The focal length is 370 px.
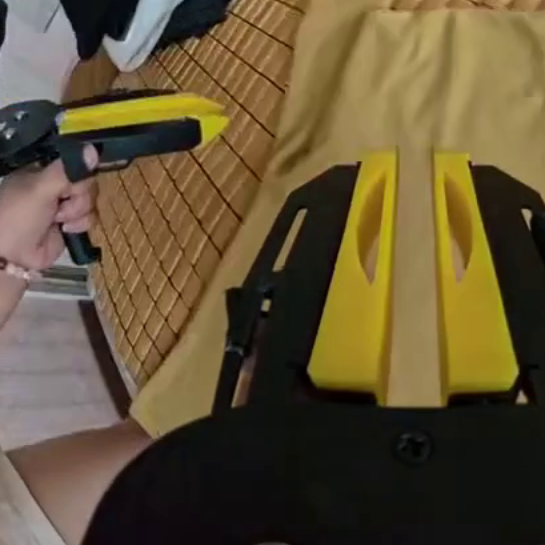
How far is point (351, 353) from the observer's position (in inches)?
2.73

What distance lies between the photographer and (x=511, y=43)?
0.175 meters

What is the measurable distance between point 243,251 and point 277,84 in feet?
0.497

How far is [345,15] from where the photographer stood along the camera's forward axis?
268mm

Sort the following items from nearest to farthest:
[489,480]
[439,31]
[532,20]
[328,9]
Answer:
[489,480] → [532,20] → [439,31] → [328,9]

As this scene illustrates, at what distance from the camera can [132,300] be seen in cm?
45.4

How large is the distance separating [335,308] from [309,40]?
0.301 metres

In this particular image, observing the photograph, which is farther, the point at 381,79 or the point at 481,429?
the point at 381,79

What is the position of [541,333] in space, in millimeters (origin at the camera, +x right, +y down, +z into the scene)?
(48, 15, 58)

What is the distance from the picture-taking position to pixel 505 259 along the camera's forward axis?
0.069 meters

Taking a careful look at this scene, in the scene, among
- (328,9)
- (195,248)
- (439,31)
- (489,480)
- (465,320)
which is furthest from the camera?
(195,248)

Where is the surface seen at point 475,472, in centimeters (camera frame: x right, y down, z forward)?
(2.5, 3.0, 4.6)

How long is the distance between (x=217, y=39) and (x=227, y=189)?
0.645 ft

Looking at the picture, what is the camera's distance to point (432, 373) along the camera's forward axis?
8.61 inches

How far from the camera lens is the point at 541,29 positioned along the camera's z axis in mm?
159

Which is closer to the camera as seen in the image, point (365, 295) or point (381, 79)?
point (365, 295)

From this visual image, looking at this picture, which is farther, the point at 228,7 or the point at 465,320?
the point at 228,7

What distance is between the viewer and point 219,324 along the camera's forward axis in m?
0.343

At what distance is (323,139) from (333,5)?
134 mm

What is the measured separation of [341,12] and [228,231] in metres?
0.219

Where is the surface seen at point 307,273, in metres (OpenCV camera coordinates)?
(0.007, 0.000, 0.083)

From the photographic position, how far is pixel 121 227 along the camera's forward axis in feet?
1.581
